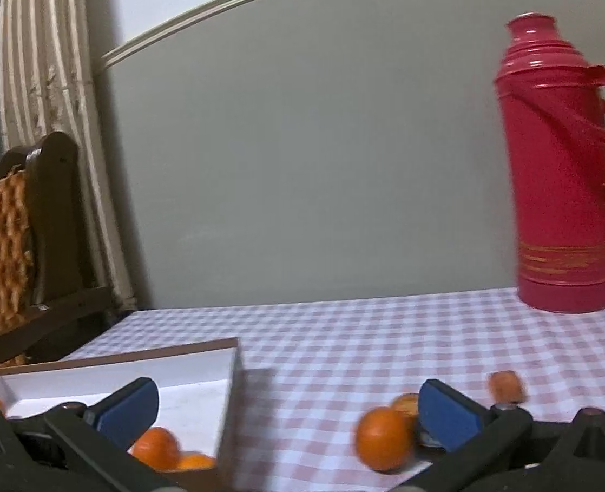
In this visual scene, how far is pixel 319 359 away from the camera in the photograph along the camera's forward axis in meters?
0.413

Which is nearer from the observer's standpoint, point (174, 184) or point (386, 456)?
point (386, 456)

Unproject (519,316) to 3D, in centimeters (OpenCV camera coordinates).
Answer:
(25.0, 7.6, 41.2)

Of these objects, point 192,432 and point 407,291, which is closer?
point 192,432

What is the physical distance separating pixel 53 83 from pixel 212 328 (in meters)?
0.637

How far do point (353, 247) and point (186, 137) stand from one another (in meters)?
0.350

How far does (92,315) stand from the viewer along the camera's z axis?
2.226 feet

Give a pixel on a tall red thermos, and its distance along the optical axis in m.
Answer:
(565, 163), 0.365 m

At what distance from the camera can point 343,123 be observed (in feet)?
1.929

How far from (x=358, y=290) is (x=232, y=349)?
0.287 meters

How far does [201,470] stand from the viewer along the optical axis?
0.189 meters

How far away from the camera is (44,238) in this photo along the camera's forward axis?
63.1cm

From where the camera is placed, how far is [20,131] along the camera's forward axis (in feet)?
2.397

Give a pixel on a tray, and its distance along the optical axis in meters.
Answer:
(191, 402), 0.351 meters

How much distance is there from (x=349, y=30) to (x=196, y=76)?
10.92 inches

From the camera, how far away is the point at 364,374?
1.187 ft

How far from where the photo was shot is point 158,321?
640 millimetres

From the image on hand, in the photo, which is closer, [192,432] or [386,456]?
[386,456]

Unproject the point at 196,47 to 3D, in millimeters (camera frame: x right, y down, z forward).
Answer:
(-185, -361, 649)
